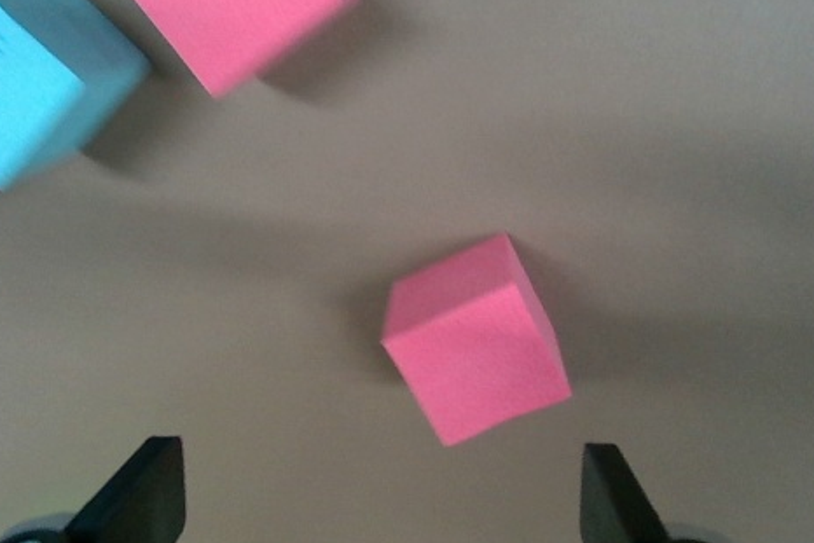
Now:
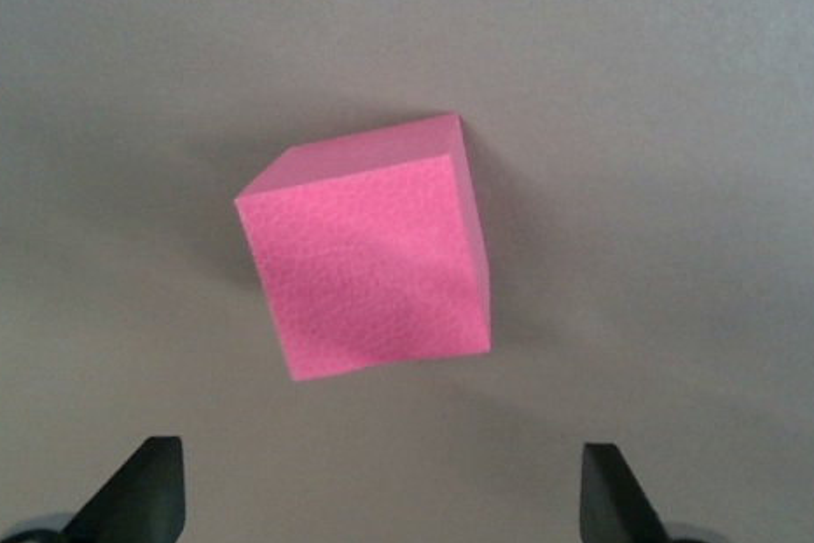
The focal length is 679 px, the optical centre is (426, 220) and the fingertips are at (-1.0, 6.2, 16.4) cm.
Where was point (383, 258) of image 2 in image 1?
[486, 355]
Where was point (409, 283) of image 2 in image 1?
[507, 366]
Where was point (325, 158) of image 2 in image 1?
[427, 293]
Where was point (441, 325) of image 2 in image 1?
[534, 388]
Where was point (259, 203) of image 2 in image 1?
[398, 340]
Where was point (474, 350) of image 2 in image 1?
[561, 398]
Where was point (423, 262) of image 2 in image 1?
[513, 351]
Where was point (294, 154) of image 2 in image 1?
[402, 290]
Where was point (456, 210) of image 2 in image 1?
[528, 315]
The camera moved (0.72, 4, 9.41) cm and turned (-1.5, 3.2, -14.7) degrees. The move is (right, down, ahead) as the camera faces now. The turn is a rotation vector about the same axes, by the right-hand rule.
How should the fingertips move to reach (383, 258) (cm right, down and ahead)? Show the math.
In image 1: (486, 355)
Lens distortion: small
Without the rotation = (486, 355) rotated by (1.5, -3.2, 14.7) degrees = (414, 342)
Parallax in y = 342 - 258 = 84 px
Pixels from centre = 342 - 220 = 122 px
Depth = (focal length × move down - pixels from centre × move ahead) / parallax = (679 × 4 - 122 × 9.41) / 84 = (2716 - 1148.02) / 84 = 1567.98 / 84 = 18.7 cm
Right of the camera = (x - centre x) × depth / focal length = (383 - 426) × 18.7 / 679 = -1.2 cm
Down from the camera = (y - centre y) × depth / focal length = (258 - 220) × 18.7 / 679 = 1.0 cm
Offset = (right, down, depth) - fingertips = (-1.2, 1.0, 18.7) - (-1.0, 6.2, 16.4) = (-0.2, -5.2, 2.3) cm
Is that point where the fingertips would close? no
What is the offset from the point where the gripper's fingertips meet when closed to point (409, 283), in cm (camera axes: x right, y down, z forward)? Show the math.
In image 1: (507, 366)
Lens distortion: small
Without the rotation = (507, 366) rotated by (1.5, -3.2, 14.7) degrees = (432, 358)
Parallax in y = 358 - 283 = 75 px
Pixels from centre = 358 - 220 = 138 px
Depth = (focal length × move down - pixels from centre × move ahead) / parallax = (679 × 4 - 138 × 9.41) / 75 = (2716 - 1298.58) / 75 = 1417.42 / 75 = 18.9 cm
Right of the camera = (x - centre x) × depth / focal length = (409 - 426) × 18.9 / 679 = -0.5 cm
Down from the camera = (y - centre y) × depth / focal length = (283 - 220) × 18.9 / 679 = 1.8 cm
Offset = (right, down, depth) - fingertips = (-0.5, 1.8, 18.9) - (-1.0, 6.2, 16.4) = (0.5, -4.4, 2.5) cm
Is that point where the fingertips would close? no
